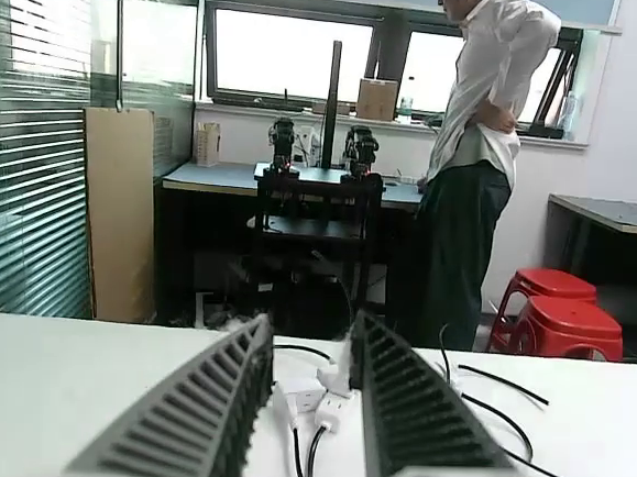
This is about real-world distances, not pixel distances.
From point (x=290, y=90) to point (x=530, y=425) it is 215 centimeters.
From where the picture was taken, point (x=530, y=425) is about 51 centimeters away.
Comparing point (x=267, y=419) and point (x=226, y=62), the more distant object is point (x=226, y=62).
